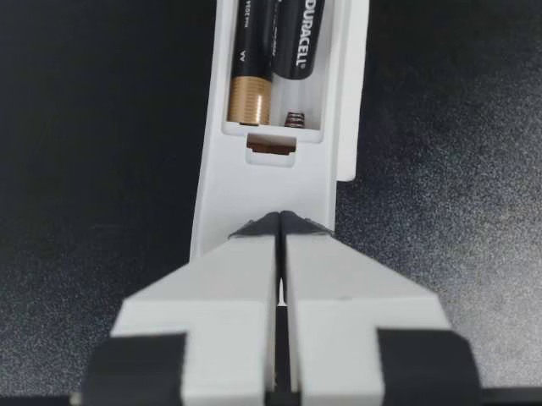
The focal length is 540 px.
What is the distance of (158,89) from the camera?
0.202m

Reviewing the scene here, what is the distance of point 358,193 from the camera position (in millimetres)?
201

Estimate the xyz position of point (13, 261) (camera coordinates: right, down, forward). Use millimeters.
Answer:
(-100, 23, 198)

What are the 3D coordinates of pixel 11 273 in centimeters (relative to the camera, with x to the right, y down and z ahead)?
(-10.1, 2.7, 19.8)

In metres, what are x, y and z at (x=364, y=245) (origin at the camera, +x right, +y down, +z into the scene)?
(0.028, 0.017, 0.200)

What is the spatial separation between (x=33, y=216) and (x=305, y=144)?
0.366 feet

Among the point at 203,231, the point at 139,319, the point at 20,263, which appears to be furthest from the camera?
the point at 20,263

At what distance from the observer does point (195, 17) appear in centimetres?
20.4

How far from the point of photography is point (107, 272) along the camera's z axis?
0.197 metres

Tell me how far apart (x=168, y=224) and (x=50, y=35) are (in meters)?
0.085

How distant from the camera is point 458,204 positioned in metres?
0.202

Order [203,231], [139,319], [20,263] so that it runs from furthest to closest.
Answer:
1. [20,263]
2. [203,231]
3. [139,319]

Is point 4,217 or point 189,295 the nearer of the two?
point 189,295

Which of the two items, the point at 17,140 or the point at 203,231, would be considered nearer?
the point at 203,231

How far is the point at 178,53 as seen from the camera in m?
0.203

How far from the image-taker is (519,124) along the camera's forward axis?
0.671ft

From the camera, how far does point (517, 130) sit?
0.670 ft

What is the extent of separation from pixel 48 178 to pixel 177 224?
0.166ft

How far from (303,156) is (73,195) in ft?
0.319

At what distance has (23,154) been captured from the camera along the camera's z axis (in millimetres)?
200

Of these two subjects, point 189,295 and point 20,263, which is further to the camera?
point 20,263

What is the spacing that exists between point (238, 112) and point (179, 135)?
0.056 metres
